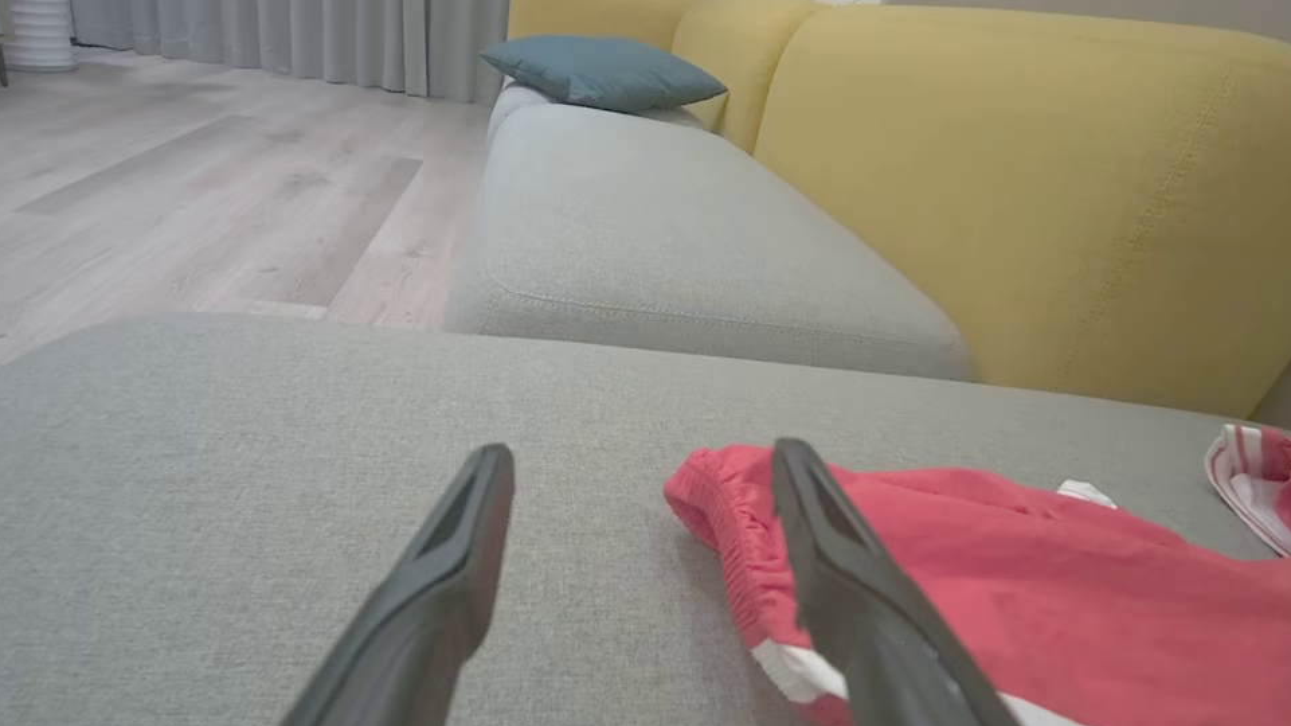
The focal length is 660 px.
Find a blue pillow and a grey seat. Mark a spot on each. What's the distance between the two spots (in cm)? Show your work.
Blue pillow: at (593, 71), depth ~ 156.4 cm
Grey seat: at (85, 569), depth ~ 22.9 cm
Offset in the image plane ~ 86.2 cm
Depth offset = 156.4 - 22.9 = 133.5 cm
Total distance = sqrt(offset in the image plane**2 + depth offset**2) = sqrt(86.2**2 + 133.5**2) = 158.9 cm
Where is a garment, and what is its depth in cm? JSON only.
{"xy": [1172, 656], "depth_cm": 22.7}
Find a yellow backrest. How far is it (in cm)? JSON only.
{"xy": [1113, 176], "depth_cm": 62.1}
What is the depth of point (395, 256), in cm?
149.2
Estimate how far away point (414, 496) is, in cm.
28.5
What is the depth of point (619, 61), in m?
1.648
